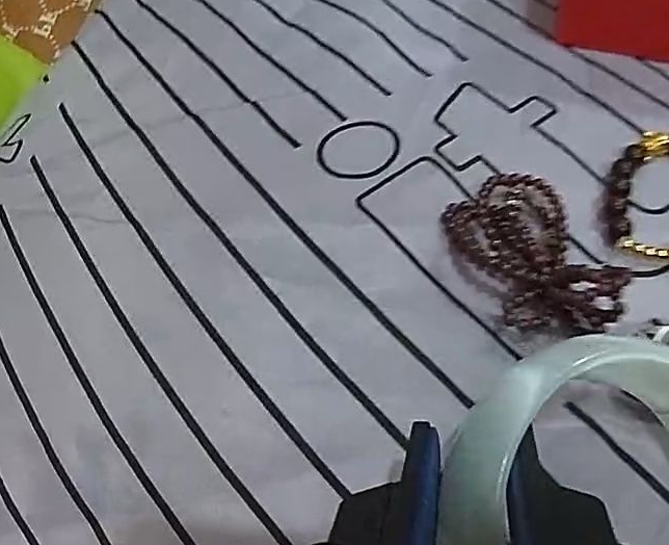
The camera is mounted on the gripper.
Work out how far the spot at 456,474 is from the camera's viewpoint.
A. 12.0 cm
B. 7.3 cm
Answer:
A
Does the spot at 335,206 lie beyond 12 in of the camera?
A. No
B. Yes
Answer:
A
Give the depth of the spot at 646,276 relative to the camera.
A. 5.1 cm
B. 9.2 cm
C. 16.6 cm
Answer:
C
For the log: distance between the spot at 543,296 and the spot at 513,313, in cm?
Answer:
1.0 cm
